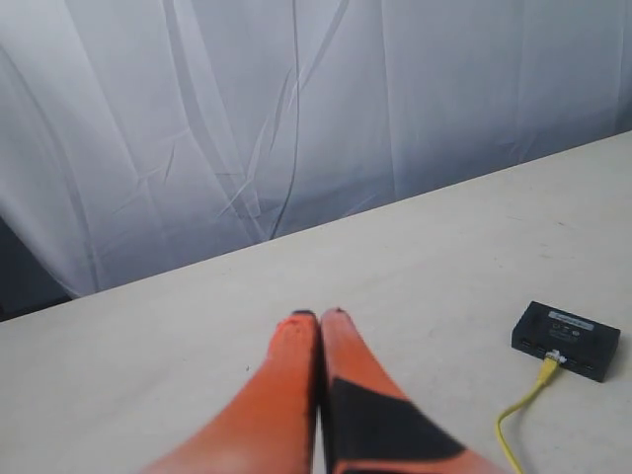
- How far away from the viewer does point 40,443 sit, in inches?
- 18.7 in
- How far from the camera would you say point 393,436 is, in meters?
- 0.068 m
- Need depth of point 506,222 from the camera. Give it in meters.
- 0.699 m
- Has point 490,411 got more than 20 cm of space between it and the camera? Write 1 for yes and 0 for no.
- 1
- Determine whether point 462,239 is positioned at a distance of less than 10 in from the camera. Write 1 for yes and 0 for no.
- 0
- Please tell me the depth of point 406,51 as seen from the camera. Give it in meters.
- 0.760 m
